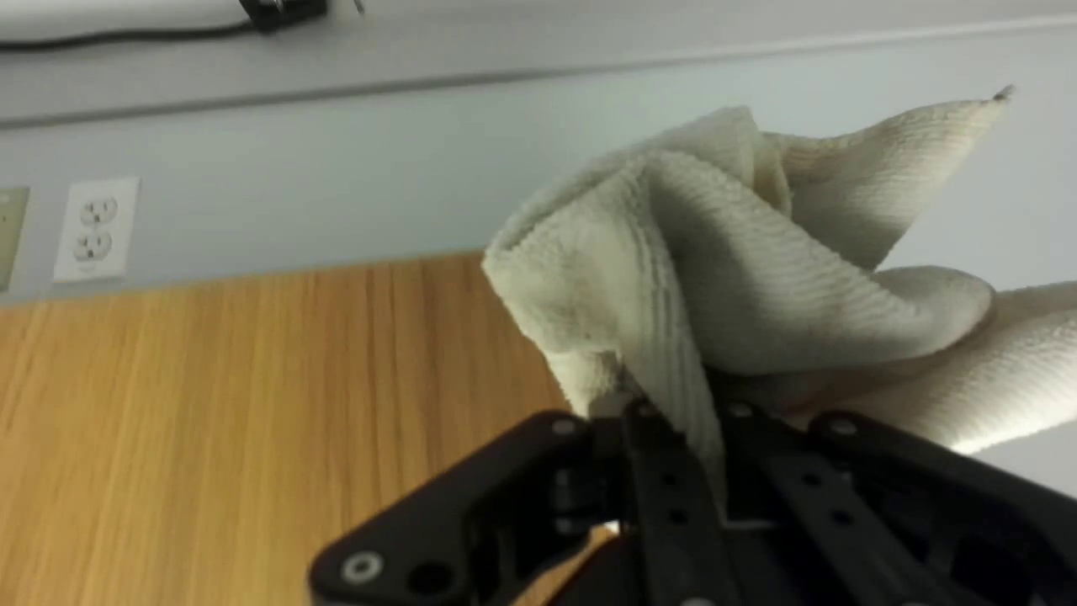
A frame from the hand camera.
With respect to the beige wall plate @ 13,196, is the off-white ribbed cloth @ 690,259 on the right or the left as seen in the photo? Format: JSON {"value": "right"}
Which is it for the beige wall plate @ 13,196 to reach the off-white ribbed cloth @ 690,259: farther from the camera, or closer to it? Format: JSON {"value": "closer"}
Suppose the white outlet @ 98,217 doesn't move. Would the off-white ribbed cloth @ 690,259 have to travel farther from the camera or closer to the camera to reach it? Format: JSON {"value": "farther"}
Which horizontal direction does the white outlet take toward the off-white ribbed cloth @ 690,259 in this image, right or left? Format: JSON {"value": "right"}
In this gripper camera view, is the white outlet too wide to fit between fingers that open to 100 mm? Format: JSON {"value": false}
